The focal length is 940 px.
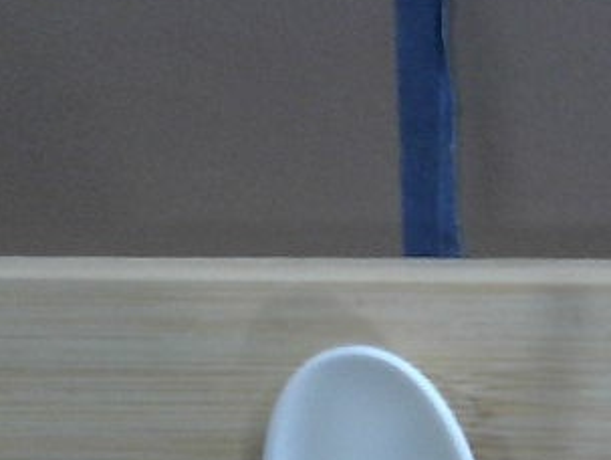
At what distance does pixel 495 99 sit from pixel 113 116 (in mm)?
64

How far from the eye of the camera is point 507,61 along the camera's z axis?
0.155 meters

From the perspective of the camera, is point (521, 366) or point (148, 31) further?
point (148, 31)

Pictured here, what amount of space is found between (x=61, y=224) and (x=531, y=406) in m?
0.085

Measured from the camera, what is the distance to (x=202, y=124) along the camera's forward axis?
0.529 ft

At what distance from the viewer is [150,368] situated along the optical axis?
0.148 meters

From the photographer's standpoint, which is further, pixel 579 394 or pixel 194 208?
pixel 194 208

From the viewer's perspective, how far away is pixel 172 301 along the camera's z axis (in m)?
0.147

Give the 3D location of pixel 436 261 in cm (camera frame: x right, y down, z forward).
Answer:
(2.1, 0.5, 14.6)

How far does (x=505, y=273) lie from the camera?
14.1cm

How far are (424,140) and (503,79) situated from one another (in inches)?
0.64

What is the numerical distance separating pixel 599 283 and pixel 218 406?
0.203 feet

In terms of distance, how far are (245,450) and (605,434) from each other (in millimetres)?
56

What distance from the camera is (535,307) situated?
5.51 inches

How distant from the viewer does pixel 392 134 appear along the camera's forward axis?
0.517 ft

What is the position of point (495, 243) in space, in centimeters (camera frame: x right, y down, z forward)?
(3.2, 0.2, 15.6)

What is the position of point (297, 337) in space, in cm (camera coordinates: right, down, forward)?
(-0.1, 1.7, 14.5)

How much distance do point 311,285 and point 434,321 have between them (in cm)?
2.0

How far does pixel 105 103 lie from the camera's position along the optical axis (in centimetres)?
16.3

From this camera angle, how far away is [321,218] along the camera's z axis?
0.524 ft
